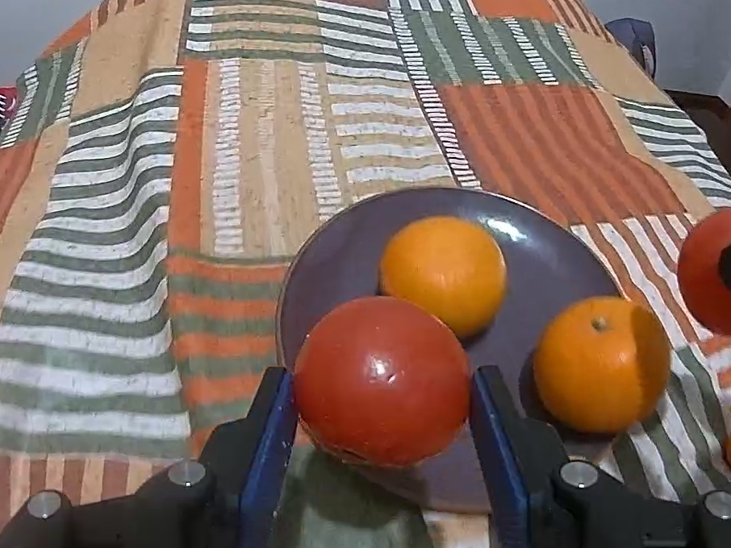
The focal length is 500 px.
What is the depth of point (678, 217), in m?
0.341
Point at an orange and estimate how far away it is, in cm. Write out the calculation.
Position in the image: (440, 263)
Endpoints: (393, 236), (502, 300)
Apparent size = √((502 - 393)² + (300 - 236)²) = 126 px
Physical size ≈ 6.2 cm
Distance = focal length × physical size / apparent size = 500 × 6.2 / 126 = 24.6 cm
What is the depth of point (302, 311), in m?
0.243
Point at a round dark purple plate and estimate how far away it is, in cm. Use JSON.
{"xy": [552, 270], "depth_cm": 28.3}
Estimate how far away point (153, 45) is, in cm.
35.3
